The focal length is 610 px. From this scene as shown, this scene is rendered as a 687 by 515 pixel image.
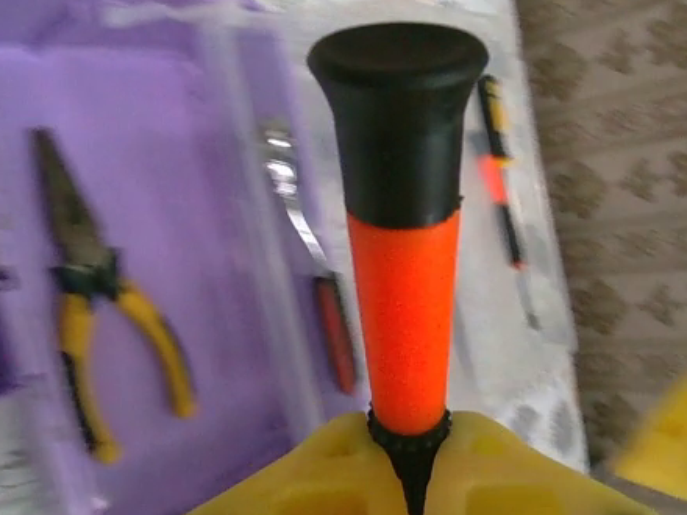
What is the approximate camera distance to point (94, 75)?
12.92 inches

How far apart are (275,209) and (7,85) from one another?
138mm

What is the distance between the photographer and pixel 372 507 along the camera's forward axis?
0.069 m

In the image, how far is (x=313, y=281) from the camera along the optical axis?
30.9cm

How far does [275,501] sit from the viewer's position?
0.071 m

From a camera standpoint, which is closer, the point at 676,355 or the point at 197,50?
the point at 197,50

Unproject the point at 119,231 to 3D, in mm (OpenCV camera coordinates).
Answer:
(-116, -14, 331)

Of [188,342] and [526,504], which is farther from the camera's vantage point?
[188,342]

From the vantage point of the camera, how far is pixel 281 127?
291 mm

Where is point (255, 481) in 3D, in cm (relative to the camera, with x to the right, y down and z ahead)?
(-1.0, 2.7, 7.6)

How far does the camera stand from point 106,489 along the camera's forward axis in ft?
1.035

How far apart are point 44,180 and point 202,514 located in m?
0.273

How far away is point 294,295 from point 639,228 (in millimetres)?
493

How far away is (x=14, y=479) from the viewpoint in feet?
0.962

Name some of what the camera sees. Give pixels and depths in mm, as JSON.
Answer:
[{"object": "black-and-orange screwdriver", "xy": [406, 247], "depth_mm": 64}]

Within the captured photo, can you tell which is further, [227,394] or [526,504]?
[227,394]

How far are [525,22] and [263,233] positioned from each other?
55.5cm

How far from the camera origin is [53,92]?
31.4 cm
